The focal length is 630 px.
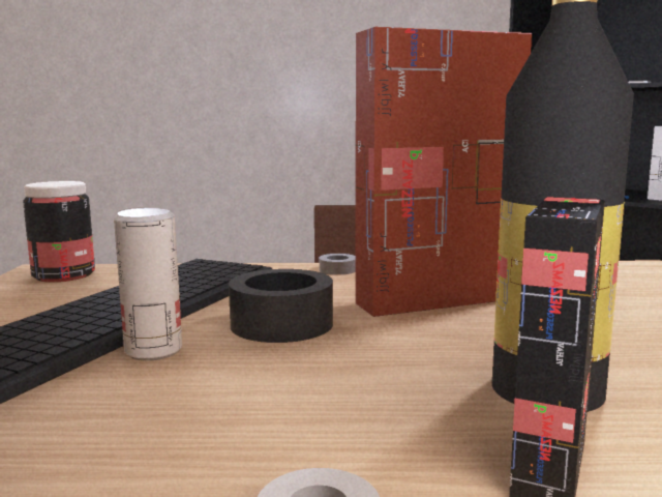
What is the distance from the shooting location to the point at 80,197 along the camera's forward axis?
85.0cm

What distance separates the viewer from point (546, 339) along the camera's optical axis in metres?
0.34

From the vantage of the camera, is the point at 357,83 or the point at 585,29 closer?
the point at 585,29

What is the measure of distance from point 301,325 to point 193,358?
0.356 ft

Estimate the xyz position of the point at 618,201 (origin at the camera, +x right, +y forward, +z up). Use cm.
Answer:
(20.4, 44.4, 3.3)

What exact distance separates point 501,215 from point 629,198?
1.24 meters

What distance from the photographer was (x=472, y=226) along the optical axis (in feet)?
2.35

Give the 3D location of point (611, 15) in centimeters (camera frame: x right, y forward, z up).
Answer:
(76.5, 170.6, 63.5)

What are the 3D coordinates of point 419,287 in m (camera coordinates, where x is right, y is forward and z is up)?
(0.100, 0.707, -0.044)

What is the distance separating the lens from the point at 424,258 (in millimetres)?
702

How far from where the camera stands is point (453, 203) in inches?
27.59

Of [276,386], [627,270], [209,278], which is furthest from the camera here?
[627,270]

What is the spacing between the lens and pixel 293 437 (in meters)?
0.44

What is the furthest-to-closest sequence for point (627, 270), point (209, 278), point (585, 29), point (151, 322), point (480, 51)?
point (627, 270) > point (209, 278) > point (480, 51) > point (151, 322) > point (585, 29)

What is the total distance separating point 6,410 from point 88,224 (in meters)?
0.43

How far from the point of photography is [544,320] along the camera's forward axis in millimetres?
337

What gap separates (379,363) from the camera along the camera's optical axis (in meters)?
0.56

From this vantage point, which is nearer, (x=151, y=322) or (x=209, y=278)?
(x=151, y=322)

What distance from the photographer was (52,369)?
20.92 inches

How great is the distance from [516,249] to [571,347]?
0.459 ft

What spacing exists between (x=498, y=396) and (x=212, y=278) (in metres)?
0.42

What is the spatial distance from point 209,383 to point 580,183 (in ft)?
1.08

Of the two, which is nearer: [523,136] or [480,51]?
[523,136]
